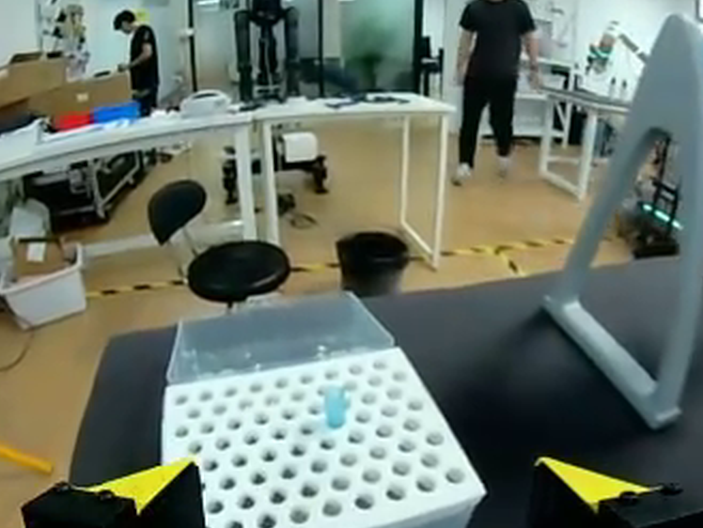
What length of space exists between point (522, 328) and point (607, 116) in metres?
4.803

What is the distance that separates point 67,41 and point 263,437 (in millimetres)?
4663

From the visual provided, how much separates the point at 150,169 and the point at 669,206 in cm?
398.6

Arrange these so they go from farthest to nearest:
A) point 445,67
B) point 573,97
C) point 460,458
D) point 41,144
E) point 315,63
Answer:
point 315,63 → point 445,67 → point 573,97 → point 41,144 → point 460,458

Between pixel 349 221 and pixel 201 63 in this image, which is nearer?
pixel 349 221

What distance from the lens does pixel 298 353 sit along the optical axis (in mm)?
317

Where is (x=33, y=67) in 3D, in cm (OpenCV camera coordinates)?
(-207.2, -133.1, 222.3)

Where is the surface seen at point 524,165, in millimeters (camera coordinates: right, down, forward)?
(1516, -888, 3750)

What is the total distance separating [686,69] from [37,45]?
4.202m

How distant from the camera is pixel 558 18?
13.535ft

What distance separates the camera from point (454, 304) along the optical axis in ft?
1.321

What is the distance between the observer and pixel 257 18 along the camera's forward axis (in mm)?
2612

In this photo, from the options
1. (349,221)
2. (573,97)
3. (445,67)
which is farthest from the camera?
(445,67)

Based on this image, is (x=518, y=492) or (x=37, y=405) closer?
(x=518, y=492)

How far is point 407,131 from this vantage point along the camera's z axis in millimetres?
2263

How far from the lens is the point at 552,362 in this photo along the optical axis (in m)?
0.328

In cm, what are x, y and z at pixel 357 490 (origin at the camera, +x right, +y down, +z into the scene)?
(0.2, 8.8, 16.2)

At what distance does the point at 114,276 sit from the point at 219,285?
110.7 centimetres

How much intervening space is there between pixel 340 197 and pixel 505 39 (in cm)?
156.1

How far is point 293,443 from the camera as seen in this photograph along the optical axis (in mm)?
184

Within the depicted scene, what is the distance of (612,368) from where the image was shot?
30.3 centimetres

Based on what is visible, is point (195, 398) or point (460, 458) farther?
point (195, 398)

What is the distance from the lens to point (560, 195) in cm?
307.3
